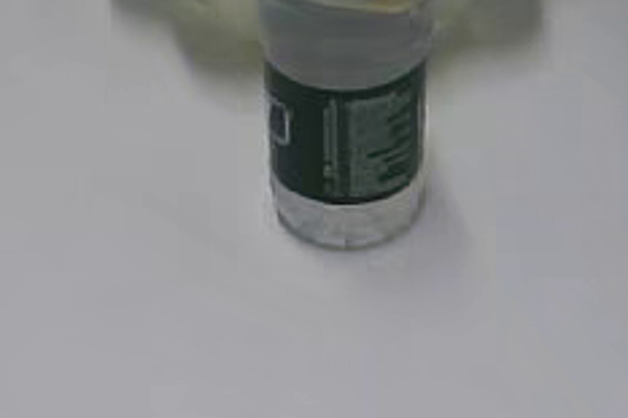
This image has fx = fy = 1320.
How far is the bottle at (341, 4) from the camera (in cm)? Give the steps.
Physical size ≈ 5.6 cm
Opposite edges: (260, 4), (429, 4)
Size in the image = 429 − 260 = 169 px
Depth = focal length × physical size ÷ size in the image = 1320 × 5.6 ÷ 169 = 43.7 cm
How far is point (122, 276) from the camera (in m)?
0.495
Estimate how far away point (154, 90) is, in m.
0.567
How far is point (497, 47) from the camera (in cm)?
58.4
